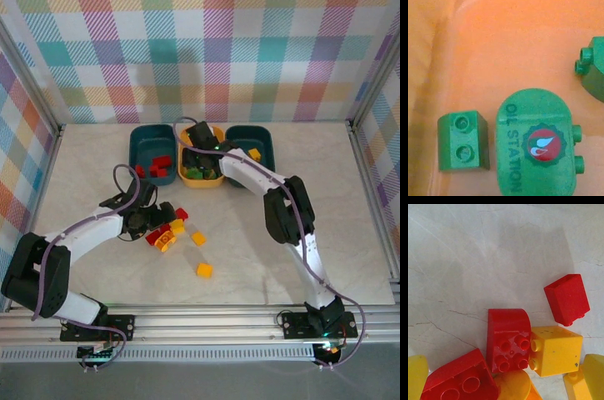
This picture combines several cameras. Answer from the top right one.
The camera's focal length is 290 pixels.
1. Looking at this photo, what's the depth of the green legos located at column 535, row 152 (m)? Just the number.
0.144
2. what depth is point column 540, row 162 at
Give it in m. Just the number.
0.143
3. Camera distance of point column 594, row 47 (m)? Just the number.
0.161
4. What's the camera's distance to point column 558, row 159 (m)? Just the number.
0.143
